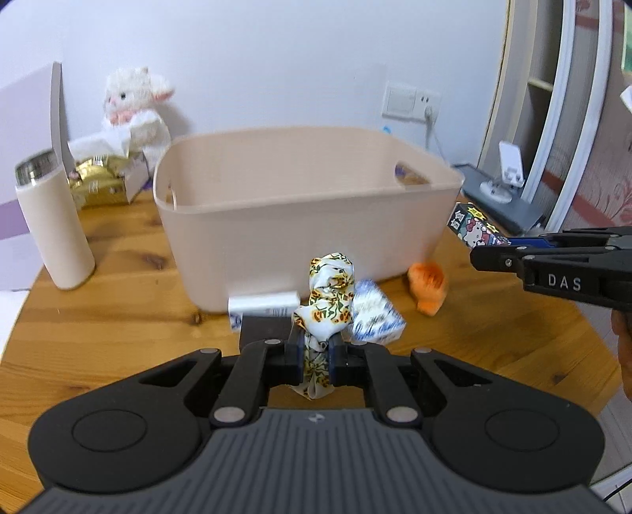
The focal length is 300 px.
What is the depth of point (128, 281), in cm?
27.7
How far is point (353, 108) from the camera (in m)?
0.64
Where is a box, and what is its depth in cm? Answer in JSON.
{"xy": [473, 227], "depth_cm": 20.3}
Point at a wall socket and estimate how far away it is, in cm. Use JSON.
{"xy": [405, 102], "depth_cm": 65.9}
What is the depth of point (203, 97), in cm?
53.4
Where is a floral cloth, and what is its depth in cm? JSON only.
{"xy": [326, 316], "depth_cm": 13.3}
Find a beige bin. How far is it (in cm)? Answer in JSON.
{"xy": [236, 240], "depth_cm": 19.9}
